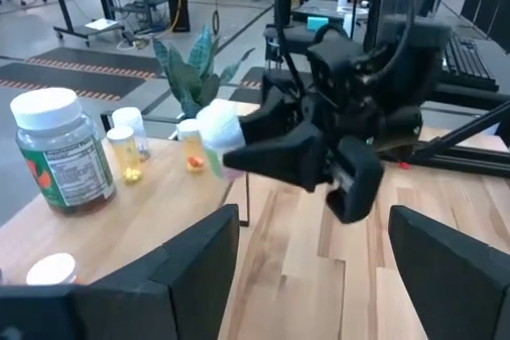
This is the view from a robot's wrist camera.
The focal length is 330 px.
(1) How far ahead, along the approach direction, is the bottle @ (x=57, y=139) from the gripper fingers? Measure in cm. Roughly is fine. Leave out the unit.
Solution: 17
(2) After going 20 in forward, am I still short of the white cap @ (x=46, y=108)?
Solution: No.
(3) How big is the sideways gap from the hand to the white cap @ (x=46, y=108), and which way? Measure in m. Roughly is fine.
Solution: left: 0.21
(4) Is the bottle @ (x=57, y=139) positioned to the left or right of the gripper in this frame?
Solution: left
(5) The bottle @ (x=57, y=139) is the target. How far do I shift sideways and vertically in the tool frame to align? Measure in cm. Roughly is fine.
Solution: left: 21, then down: 2
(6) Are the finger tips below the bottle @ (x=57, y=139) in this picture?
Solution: Yes.
